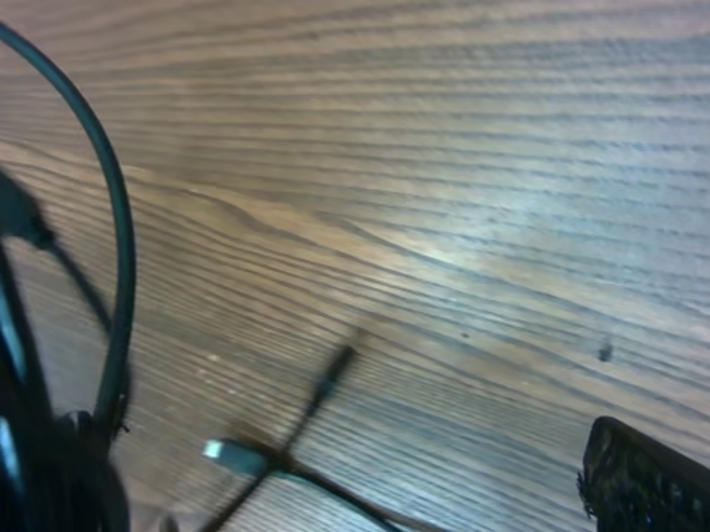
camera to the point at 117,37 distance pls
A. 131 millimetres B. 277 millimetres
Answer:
B
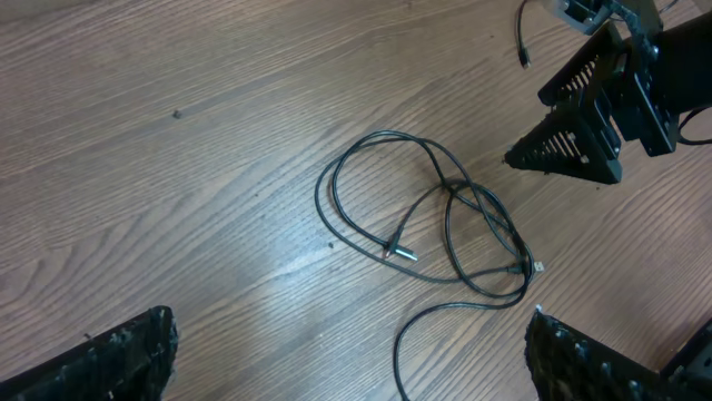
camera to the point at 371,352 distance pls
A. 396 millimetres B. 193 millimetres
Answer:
A
